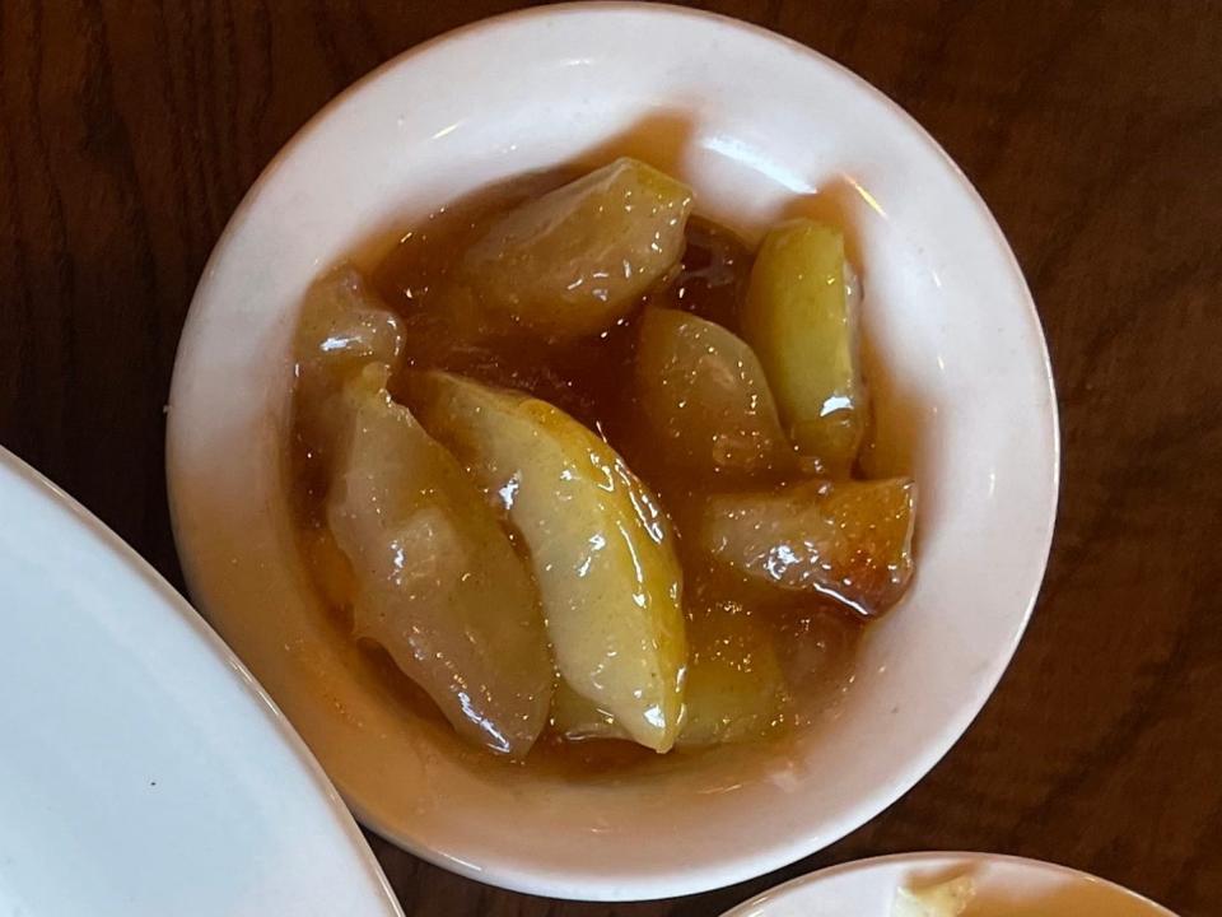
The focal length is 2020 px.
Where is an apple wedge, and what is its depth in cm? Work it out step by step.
Position in the image: (578, 547)
Endpoints: (448, 373), (677, 727)
Apparent size = sqrt((677 - 448)^2 + (727 - 373)^2) = 422 px
True size: about 5.9 cm
Distance = focal length * true size / apparent size = 2020 * 5.9 / 422 = 28.2 cm
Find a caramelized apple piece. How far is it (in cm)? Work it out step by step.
Position in the image: (416, 536)
Endpoints: (309, 296), (519, 754)
Apparent size = sqrt((519 - 309)^2 + (754 - 296)^2) = 504 px
True size: about 7.0 cm
Distance = focal length * true size / apparent size = 2020 * 7.0 / 504 = 28.1 cm
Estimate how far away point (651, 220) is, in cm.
29.5
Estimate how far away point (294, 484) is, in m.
0.29
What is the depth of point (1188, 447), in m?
0.33
